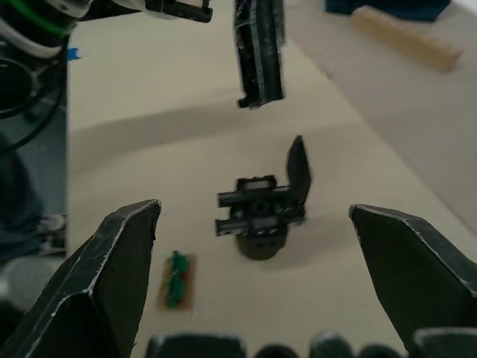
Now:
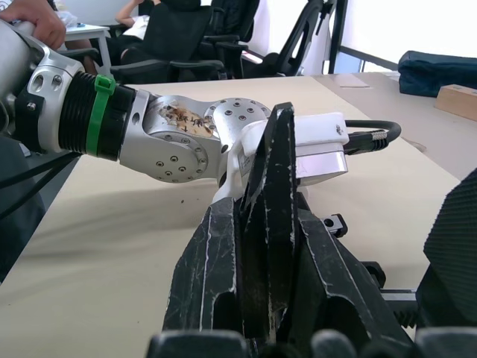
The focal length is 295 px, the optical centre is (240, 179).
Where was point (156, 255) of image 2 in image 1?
[154, 183]
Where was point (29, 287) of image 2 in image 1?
[83, 214]
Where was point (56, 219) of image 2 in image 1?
[75, 170]
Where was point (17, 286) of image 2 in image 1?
[74, 215]
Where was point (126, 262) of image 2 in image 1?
[137, 191]
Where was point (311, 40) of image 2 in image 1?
out of view
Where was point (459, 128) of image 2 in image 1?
[362, 51]
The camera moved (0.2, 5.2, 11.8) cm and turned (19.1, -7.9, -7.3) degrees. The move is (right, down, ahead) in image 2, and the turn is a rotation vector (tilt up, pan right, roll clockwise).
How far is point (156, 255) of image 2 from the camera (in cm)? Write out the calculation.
In image 1: (154, 183)
Lens distortion: small
Without the rotation = (154, 183) rotated by (-19.1, 7.9, 7.3) degrees = (187, 275)
Parallax in x = 187 − 156 = 31 px
Pixels from centre = 187 − 240 = -53 px
Depth = (focal length × move right − pixels from centre × move ahead) / parallax = (295 × 0.2 − (-53) × 11.8) / 31 = (59 − (-625.4)) / 31 = 684.4 / 31 = 22.1 cm
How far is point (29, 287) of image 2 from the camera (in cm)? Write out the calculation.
In image 1: (83, 214)
Lens distortion: small
Without the rotation = (83, 214) rotated by (-19.1, 7.9, 7.3) degrees = (112, 297)
Parallax in x = 112 − 29 = 83 px
Pixels from centre = 112 − 240 = -128 px
Depth = (focal length × move right − pixels from centre × move ahead) / parallax = (295 × 0.2 − (-128) × 11.8) / 83 = (59 − (-1510.4)) / 83 = 1569.4 / 83 = 18.9 cm
